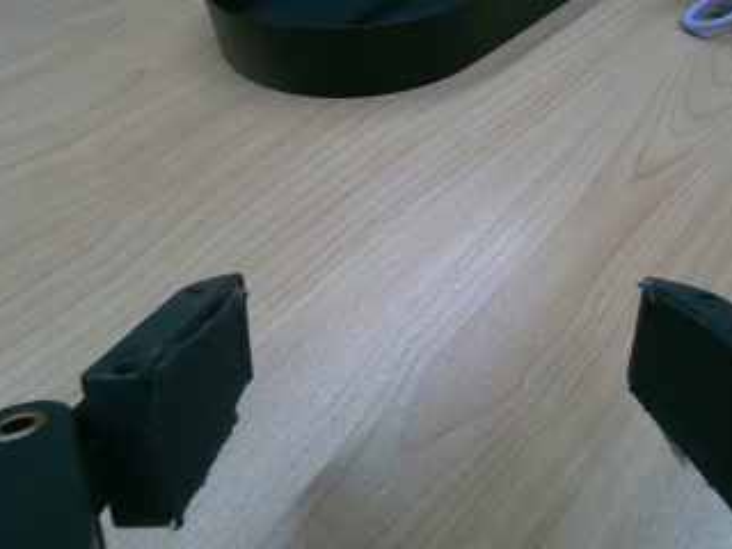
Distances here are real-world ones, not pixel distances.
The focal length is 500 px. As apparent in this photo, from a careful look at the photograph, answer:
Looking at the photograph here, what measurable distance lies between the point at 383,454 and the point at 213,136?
6.00 inches

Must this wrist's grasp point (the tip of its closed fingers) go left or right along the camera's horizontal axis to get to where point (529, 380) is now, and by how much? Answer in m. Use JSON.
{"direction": "right", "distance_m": 0.028}

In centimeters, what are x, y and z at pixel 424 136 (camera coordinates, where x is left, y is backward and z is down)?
(-2.4, -19.8, -5.6)

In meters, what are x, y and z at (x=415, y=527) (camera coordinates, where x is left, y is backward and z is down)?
(-0.011, -0.110, 0.057)

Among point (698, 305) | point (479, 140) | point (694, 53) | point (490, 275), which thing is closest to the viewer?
point (698, 305)

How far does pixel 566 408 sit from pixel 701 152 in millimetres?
122

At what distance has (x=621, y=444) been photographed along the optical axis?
0.381 ft

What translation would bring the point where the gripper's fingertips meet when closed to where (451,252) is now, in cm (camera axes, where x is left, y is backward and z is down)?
(-1.2, -4.6, -1.5)

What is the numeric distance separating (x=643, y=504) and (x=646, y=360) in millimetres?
43

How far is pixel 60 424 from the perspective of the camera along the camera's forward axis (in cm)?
6.3

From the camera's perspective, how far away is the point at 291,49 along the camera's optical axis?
0.681 ft

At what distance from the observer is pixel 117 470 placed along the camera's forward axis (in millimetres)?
68

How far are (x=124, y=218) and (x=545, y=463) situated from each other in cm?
16.1

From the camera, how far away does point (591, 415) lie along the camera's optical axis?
0.122 metres

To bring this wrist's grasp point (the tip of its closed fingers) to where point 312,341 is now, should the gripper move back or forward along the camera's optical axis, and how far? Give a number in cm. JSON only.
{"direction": "forward", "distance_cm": 3.1}

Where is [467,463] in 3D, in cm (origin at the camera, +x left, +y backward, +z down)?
(-2.5, -11.8, 4.5)

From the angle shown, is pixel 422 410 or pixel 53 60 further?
pixel 53 60

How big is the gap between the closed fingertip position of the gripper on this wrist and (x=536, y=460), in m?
0.045

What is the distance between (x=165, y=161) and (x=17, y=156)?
0.218 feet

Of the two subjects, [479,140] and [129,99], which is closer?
[479,140]

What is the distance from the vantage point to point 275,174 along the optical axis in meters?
0.192

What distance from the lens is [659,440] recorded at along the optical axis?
0.116 m

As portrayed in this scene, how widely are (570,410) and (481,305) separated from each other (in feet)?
0.126

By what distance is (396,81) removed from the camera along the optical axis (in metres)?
0.216

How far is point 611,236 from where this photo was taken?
15.7 cm

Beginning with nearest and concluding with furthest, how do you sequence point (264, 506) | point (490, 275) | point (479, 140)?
point (264, 506)
point (490, 275)
point (479, 140)

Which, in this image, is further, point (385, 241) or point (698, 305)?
point (385, 241)
